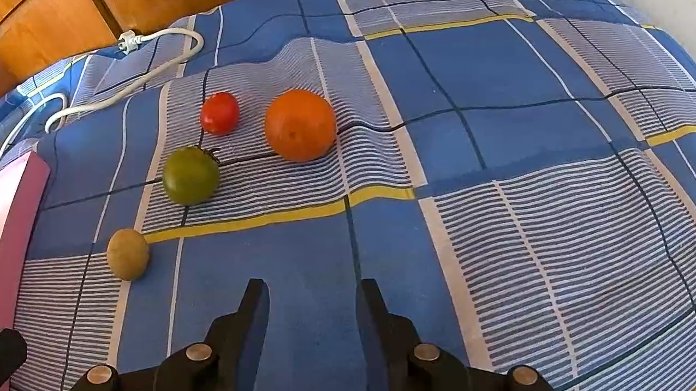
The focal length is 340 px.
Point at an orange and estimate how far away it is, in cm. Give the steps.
Location: (298, 119)
Edge pixels: (300, 89), (300, 161)
Size in pixels = 161 − 89 = 72 px
Physical size ≈ 3.9 cm
Depth = focal length × physical size / size in pixels = 340 × 3.9 / 72 = 18.4 cm
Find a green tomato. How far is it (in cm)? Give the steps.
Location: (189, 175)
Edge pixels: (191, 146), (191, 204)
Size in pixels = 204 − 146 = 58 px
Physical size ≈ 3.2 cm
Depth = focal length × physical size / size in pixels = 340 × 3.2 / 58 = 18.8 cm
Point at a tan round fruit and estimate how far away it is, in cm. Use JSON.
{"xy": [126, 250], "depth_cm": 16.0}
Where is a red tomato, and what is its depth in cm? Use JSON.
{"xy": [220, 112], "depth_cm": 20.8}
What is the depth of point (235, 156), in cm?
20.6
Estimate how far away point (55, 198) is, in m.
0.235
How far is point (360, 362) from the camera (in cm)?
11.9
